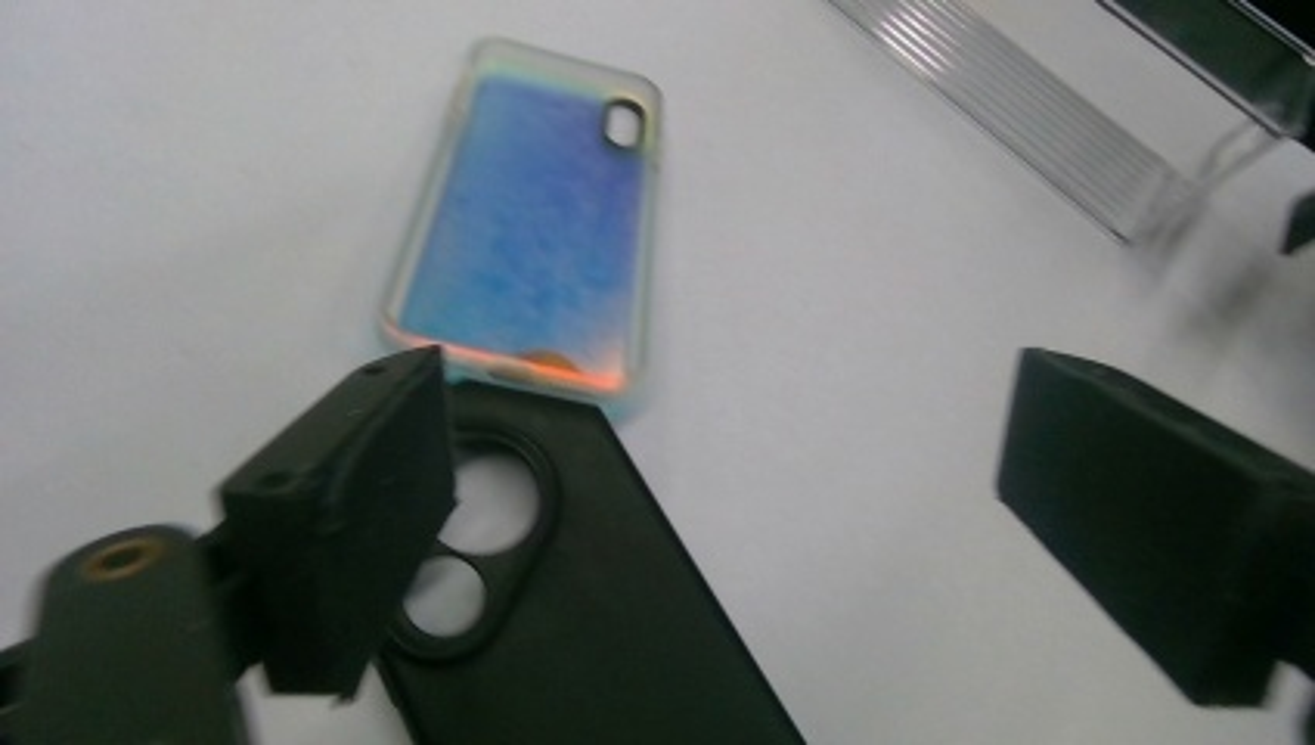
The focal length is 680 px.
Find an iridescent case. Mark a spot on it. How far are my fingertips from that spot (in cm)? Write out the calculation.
Where the fingertips would meet: at (717, 384), depth ≈ 11.2 cm
Iridescent case: at (534, 218), depth ≈ 22.7 cm
Forward = object depth - fingertip depth = 22.7 - 11.2 = 11.5 cm
Right of the fingertips ≈ -5.1 cm
Down from the fingertips ≈ -5.4 cm
Distance = sqrt(forward^2 + right^2 + down^2) = sqrt(11.5^2 + (-5.1)^2 + (-5.4)^2) = 13.7 cm
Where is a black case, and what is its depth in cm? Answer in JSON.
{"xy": [590, 619], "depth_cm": 16.3}
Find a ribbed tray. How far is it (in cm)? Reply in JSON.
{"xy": [1052, 107], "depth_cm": 36.2}
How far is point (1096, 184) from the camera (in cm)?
33.9
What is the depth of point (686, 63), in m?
0.293
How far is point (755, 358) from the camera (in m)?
0.229
